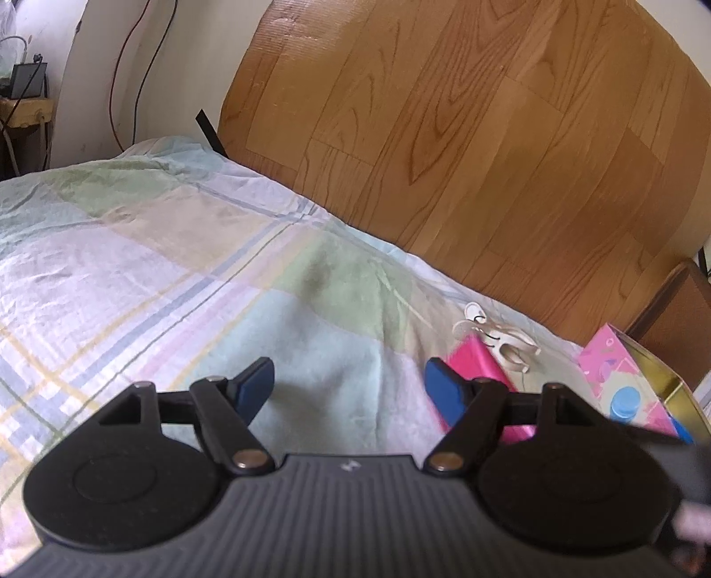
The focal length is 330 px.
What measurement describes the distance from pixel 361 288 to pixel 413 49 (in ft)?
0.95

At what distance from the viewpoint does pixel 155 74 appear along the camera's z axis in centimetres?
37.7

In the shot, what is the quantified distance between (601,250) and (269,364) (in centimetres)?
46.1

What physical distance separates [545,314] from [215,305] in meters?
0.44

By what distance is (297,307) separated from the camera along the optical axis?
0.22m

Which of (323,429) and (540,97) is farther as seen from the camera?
(540,97)

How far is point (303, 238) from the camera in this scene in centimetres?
30.9

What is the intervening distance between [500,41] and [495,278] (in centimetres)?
31.3

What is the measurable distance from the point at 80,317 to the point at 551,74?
0.50m

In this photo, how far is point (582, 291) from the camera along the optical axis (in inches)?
15.79

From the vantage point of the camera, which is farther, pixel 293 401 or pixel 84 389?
pixel 293 401

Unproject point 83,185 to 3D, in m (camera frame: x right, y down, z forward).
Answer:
(-0.259, -0.100, 0.238)

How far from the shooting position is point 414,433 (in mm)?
175

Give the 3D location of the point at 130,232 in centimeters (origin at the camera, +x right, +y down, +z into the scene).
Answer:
(-17.4, -4.4, 22.3)

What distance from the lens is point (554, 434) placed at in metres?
0.06

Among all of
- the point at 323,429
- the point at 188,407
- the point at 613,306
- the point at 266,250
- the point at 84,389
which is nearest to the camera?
the point at 188,407

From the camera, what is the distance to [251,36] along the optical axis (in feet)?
1.13

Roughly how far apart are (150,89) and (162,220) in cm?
32.3

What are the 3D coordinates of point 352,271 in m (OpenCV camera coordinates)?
(0.005, -0.014, 0.297)

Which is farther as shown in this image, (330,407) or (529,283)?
(529,283)

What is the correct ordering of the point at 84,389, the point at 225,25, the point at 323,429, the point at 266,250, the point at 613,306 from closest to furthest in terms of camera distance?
the point at 84,389
the point at 323,429
the point at 266,250
the point at 225,25
the point at 613,306

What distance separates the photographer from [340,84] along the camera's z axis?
1.148ft

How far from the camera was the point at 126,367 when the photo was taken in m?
0.13
